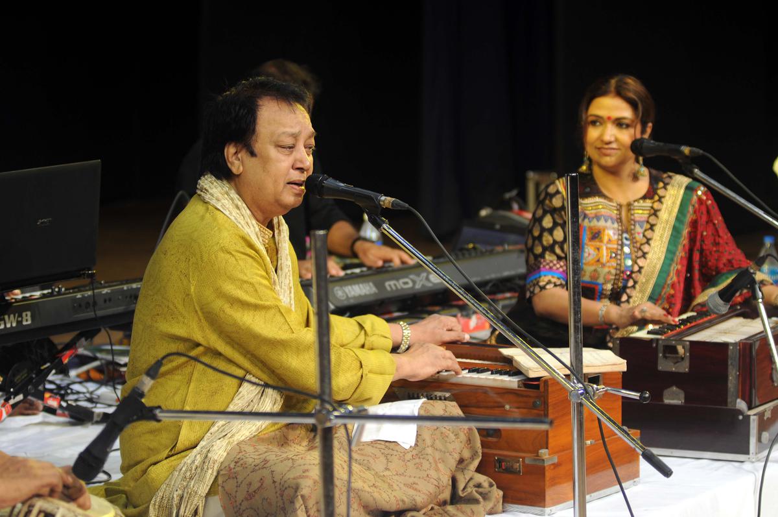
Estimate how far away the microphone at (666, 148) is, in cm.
621.5
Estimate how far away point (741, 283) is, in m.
5.680
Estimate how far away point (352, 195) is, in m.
4.828
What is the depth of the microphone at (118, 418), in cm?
368.2
